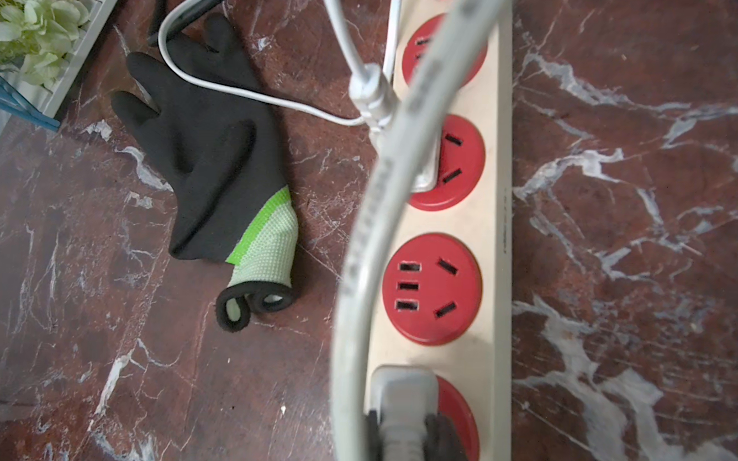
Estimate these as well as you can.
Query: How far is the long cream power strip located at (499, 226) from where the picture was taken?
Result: 13.1 cm
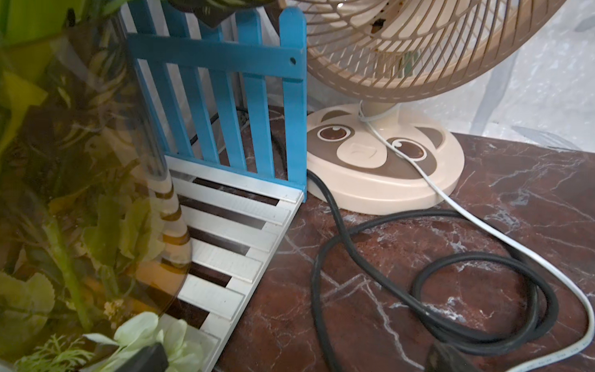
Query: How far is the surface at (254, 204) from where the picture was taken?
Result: 27.9 cm
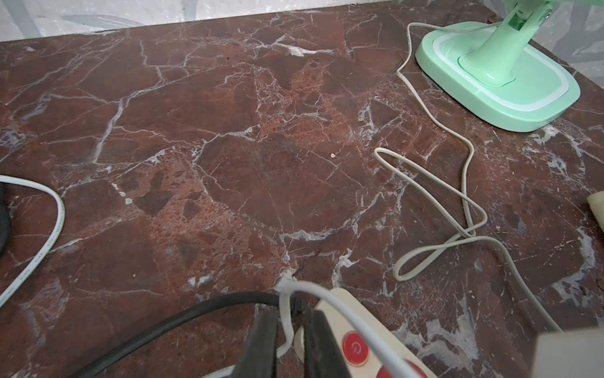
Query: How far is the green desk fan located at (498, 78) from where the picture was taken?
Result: 35.8 cm
